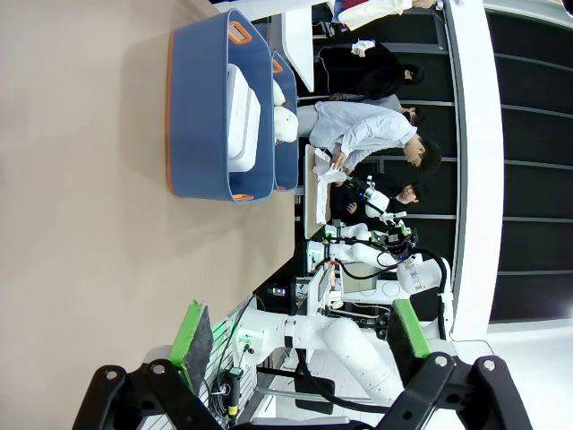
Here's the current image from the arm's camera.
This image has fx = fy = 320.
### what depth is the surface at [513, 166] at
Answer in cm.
I'd estimate 381 cm.

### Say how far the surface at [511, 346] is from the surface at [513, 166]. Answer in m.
Around 2.57 m, point to point.

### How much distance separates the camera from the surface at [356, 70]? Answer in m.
3.01 m.

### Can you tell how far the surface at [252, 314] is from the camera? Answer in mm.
Around 1075 mm.

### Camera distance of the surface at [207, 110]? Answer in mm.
384 mm.

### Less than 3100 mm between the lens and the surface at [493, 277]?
no

